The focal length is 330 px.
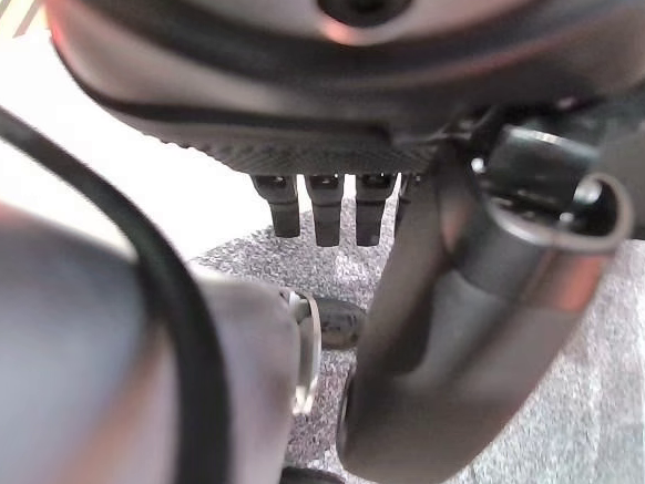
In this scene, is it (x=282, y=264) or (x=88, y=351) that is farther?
(x=282, y=264)

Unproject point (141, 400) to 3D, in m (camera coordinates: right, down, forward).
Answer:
(-0.052, 0.045, 0.097)

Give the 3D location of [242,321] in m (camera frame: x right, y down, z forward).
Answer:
(-0.037, 0.037, 0.153)

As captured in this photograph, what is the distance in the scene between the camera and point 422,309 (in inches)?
2.66

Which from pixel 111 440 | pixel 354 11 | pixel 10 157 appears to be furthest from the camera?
pixel 10 157

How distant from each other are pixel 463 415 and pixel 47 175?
0.504 ft

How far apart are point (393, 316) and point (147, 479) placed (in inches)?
3.24

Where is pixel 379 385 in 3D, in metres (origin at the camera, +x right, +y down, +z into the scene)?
(0.015, 0.037, 0.085)

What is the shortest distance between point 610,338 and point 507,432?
23.5cm

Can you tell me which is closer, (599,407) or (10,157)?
(10,157)

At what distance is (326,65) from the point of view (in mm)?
50

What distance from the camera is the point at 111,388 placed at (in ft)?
0.29

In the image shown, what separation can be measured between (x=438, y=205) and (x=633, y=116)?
1.24 inches

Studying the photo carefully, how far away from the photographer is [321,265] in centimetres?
51.3

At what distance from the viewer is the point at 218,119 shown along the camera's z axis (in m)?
0.06

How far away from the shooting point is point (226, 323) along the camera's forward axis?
0.464ft

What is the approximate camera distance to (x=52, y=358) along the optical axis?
8.1 cm

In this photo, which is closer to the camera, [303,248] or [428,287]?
[428,287]

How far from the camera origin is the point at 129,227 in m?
0.12

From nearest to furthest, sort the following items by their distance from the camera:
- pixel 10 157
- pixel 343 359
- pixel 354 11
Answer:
1. pixel 354 11
2. pixel 10 157
3. pixel 343 359

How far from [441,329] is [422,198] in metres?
0.03

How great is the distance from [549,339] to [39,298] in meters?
0.12

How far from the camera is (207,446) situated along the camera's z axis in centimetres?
11.4
